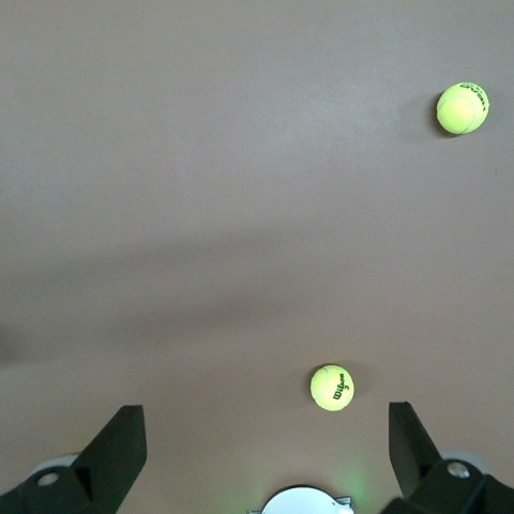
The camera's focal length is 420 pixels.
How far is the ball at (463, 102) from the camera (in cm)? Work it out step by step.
Physical size: about 6.6 cm
Endpoints: (463, 82), (463, 133)
Size in the image = 133 - 82 = 51 px
Distance = focal length * physical size / size in the image = 420 * 6.6 / 51 = 54.4 cm
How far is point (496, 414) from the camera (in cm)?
71.2
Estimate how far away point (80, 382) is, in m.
0.68
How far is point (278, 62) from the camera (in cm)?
57.6
